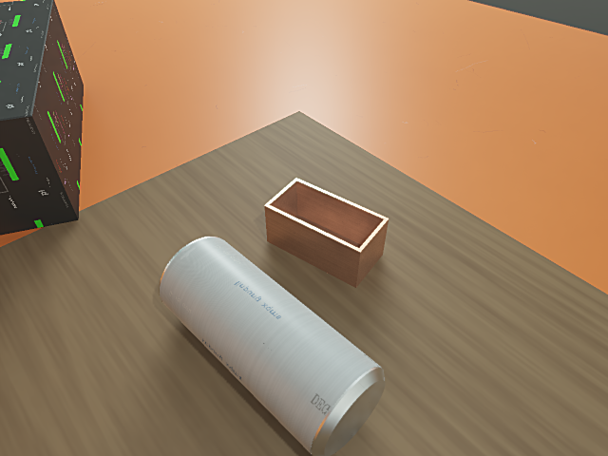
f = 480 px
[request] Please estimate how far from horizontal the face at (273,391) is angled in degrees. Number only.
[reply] 62
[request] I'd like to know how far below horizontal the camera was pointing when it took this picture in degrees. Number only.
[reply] 44
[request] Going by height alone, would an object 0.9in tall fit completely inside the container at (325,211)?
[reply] Yes
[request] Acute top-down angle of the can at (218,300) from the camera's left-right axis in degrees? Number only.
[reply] 45
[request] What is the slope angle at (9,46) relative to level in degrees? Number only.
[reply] 0
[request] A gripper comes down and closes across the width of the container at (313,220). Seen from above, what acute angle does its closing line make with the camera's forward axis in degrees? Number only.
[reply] 35
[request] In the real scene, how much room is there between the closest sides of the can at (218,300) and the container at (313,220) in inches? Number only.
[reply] 1.6
